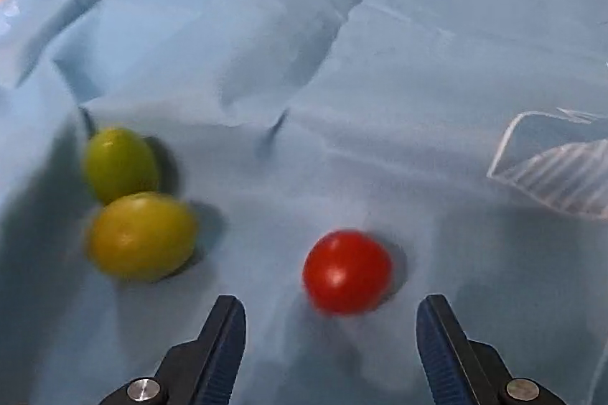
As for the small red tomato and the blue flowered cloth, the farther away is the blue flowered cloth.
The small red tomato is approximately 3 centimetres in width.
